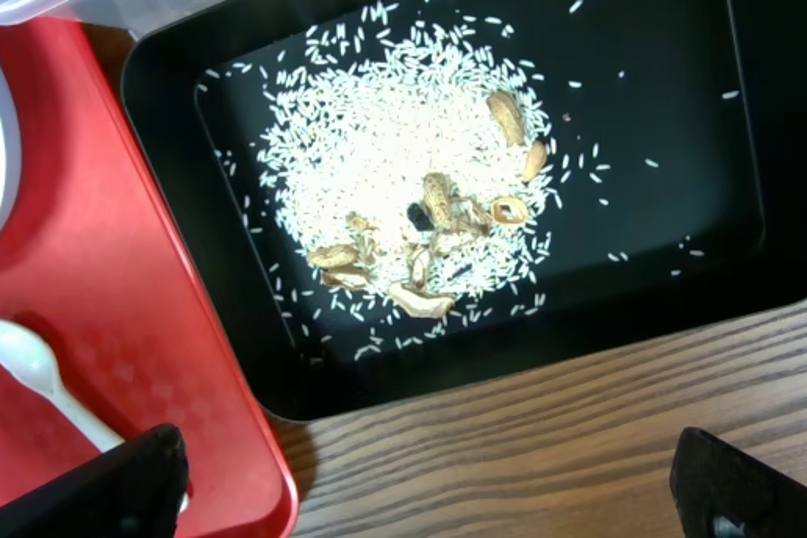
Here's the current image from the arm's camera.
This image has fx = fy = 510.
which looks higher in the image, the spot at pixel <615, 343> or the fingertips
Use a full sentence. In the image, the spot at pixel <615, 343> appears higher than the fingertips.
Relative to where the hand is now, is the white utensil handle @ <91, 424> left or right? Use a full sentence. In the photo, the white utensil handle @ <91, 424> is found to the left of the gripper.
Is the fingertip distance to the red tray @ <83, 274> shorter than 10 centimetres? no
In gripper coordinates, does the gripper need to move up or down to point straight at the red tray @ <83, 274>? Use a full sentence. To aim directly at the red tray @ <83, 274>, the end effector must shift, in its own frame, down.
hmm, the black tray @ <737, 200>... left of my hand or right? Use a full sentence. For alignment with the black tray @ <737, 200>, the direction of travel is right.
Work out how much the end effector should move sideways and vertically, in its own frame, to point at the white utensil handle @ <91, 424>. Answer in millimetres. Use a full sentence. In the gripper's frame, pointing the fingers straight at the white utensil handle @ <91, 424> calls for a shift of 199 millimetres left and 137 millimetres down.
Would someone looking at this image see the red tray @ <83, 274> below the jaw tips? No.
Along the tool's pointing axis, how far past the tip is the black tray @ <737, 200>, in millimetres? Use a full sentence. Only counting the approach direction, the black tray @ <737, 200> is forward of the fingertip plane by 158 millimetres.
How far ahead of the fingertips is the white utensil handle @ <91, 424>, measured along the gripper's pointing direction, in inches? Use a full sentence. In the pointing direction, the distance still to close between the jaws and the white utensil handle @ <91, 424> is 6.2 inches.
